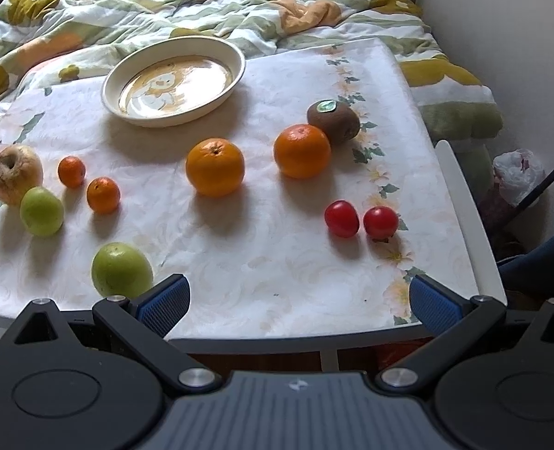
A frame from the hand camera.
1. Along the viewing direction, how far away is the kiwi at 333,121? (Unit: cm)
About 33.6cm.
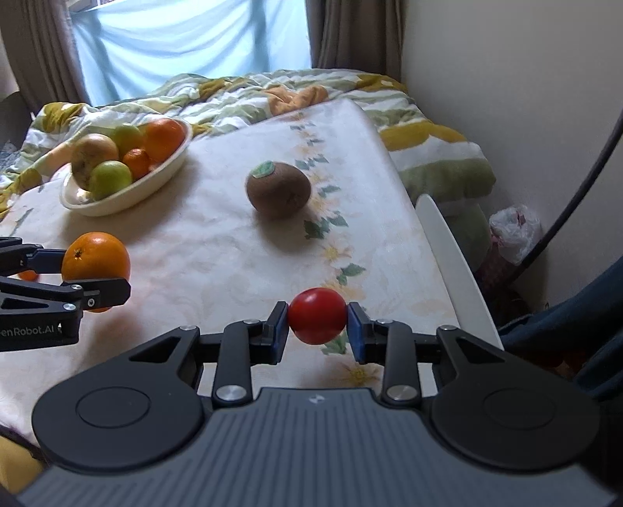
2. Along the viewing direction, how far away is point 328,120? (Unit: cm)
About 36.4cm.
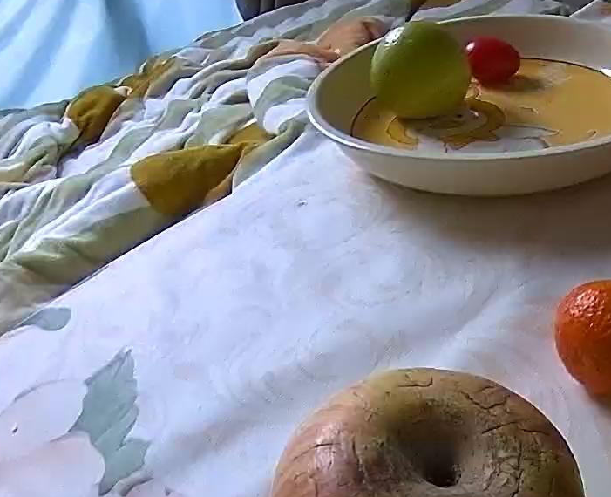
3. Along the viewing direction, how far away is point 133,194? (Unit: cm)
About 68.7cm.
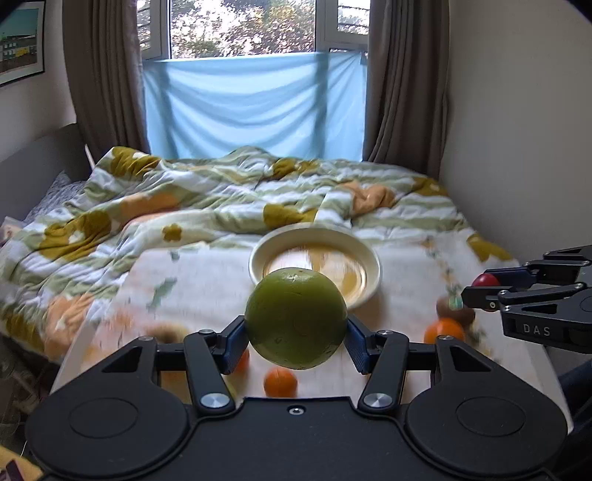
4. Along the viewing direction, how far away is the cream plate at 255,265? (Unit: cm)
About 39.9cm.
